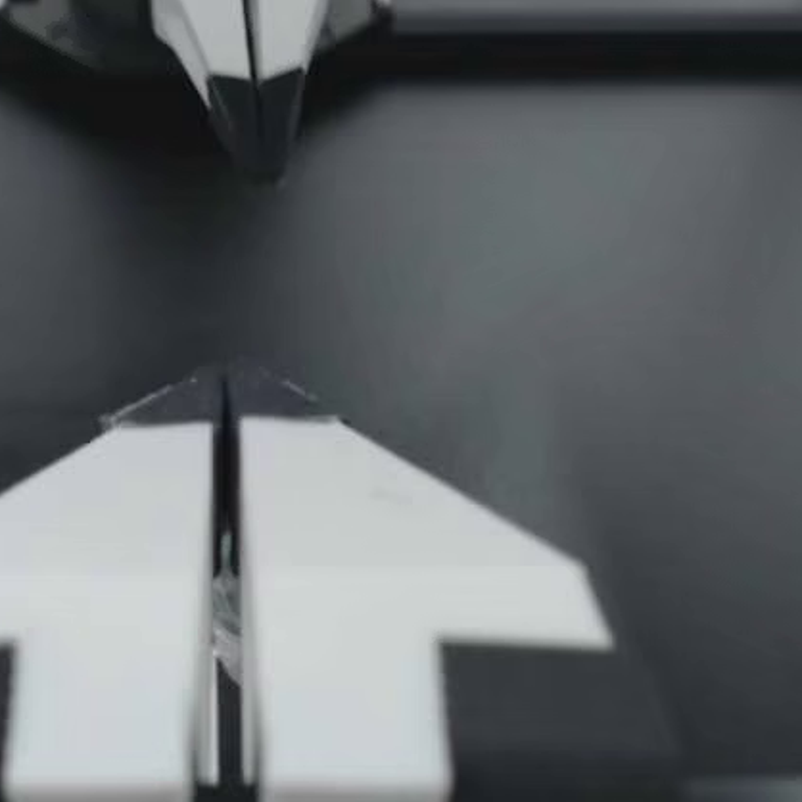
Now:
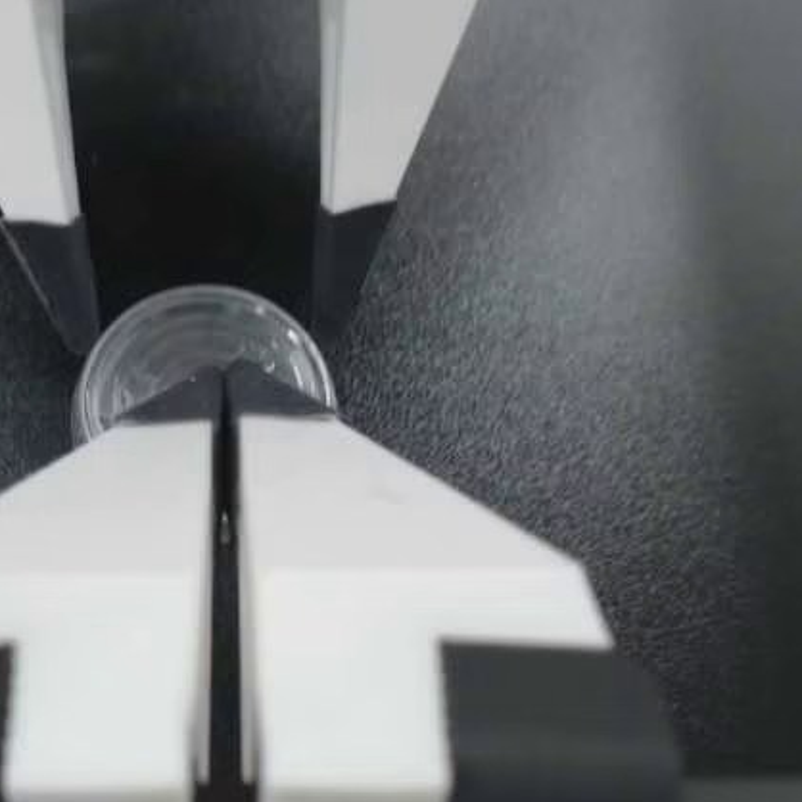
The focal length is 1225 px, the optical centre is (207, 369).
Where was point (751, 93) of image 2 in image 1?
[616, 407]
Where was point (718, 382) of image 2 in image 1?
[608, 569]
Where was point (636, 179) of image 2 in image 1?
[546, 456]
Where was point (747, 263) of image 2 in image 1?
[622, 502]
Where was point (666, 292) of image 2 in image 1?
[570, 519]
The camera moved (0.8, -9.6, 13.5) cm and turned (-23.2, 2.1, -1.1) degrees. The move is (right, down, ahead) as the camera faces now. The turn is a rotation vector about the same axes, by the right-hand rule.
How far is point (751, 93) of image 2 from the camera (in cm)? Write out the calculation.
Match in image 1: (616, 407)
Lens distortion: small
Without the rotation = (616, 407) rotated by (23.2, -2.1, 1.1) degrees = (598, -101)
Parallax in y = -101 − 93 = -194 px
Pixels from centre = -101 − 369 = -470 px
Depth = (focal length × move down − pixels from centre × move ahead) / parallax = (1225 × (-9.6) − (-470) × 13.5) / (-194) = (-11760 − (-6345)) / (-194) = -5415 / (-194) = 27.9 cm
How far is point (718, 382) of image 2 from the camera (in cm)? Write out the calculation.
Match in image 1: (608, 569)
Lens distortion: small
Without the rotation = (608, 569) rotated by (23.2, -2.1, 1.1) degrees = (565, 73)
Parallax in y = 73 − 382 = -309 px
Pixels from centre = 73 − 369 = -296 px
Depth = (focal length × move down − pixels from centre × move ahead) / parallax = (1225 × (-9.6) − (-296) × 13.5) / (-309) = (-11760 − (-3996)) / (-309) = -7764 / (-309) = 25.1 cm
